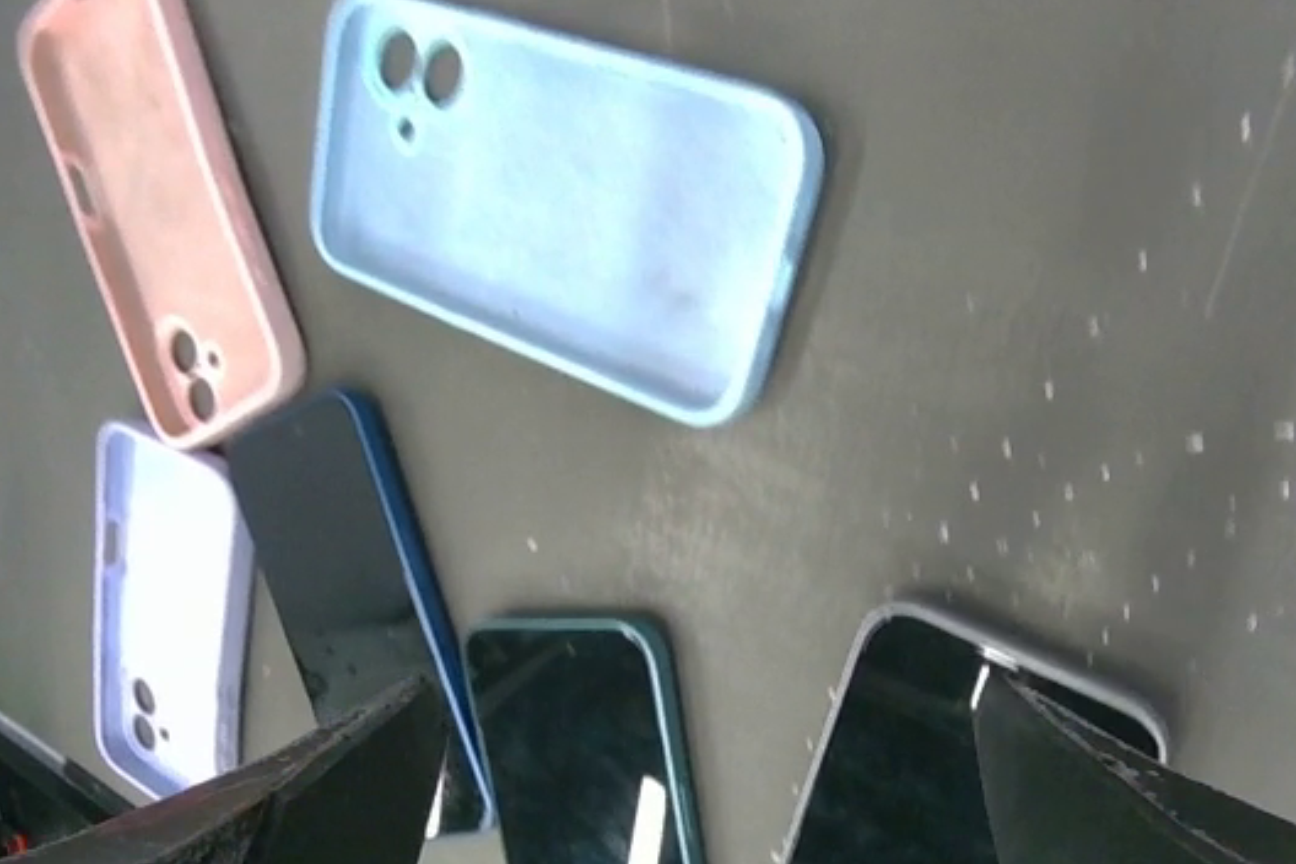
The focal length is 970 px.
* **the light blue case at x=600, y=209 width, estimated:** 8 cm
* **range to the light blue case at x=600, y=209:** 24 cm
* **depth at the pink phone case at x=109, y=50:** 32 cm
